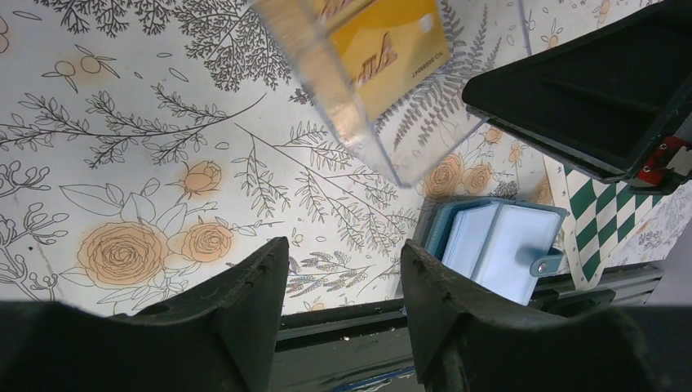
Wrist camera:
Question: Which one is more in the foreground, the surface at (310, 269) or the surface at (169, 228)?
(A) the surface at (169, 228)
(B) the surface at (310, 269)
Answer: (A)

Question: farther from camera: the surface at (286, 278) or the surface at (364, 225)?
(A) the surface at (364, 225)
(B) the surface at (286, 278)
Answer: (A)

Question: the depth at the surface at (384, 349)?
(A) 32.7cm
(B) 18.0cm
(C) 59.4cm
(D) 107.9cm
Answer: (A)

